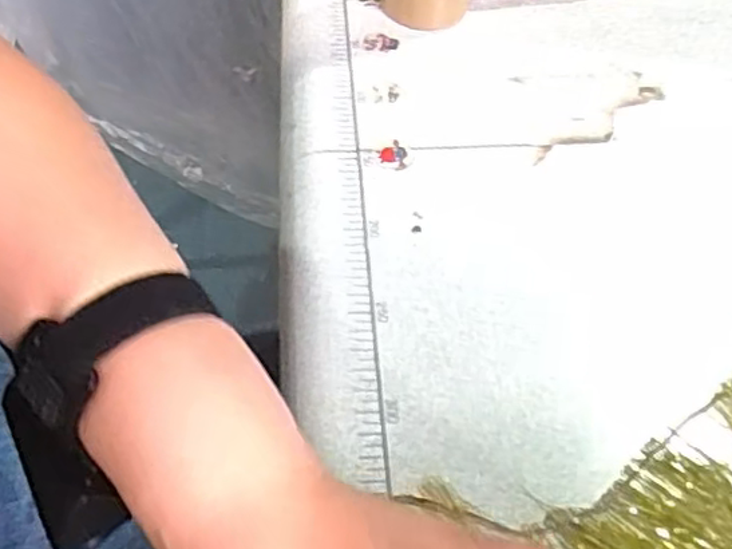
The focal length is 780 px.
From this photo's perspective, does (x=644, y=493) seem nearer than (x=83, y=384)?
No

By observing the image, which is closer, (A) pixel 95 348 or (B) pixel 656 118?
(A) pixel 95 348

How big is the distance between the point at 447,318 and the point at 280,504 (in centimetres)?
15.9

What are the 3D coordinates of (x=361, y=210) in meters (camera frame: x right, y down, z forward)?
(-0.003, -0.036, 0.419)

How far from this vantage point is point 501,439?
35.4cm

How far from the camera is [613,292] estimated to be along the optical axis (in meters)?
0.402

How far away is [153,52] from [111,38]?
4.6cm

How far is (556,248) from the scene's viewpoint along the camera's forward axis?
414mm

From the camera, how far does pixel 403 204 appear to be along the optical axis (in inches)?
16.67

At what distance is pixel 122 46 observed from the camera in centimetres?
79.8

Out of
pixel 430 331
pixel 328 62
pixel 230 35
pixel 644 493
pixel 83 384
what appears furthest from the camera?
pixel 230 35

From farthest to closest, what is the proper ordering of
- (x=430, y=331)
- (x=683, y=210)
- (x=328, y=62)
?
(x=328, y=62) > (x=683, y=210) > (x=430, y=331)

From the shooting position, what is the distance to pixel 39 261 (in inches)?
10.84

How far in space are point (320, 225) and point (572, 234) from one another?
0.135m

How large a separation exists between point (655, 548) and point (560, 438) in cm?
5.4

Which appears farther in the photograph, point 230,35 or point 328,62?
point 230,35

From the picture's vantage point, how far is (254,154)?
872 millimetres

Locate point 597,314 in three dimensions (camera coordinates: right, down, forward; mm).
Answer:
(114, 17, 395)

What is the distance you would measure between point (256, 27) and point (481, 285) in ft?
1.518

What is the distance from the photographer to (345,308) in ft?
1.266

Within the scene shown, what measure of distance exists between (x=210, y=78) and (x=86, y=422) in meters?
0.613

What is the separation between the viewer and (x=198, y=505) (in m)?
0.240

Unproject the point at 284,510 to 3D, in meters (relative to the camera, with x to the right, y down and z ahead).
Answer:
(-0.026, 0.071, 0.248)
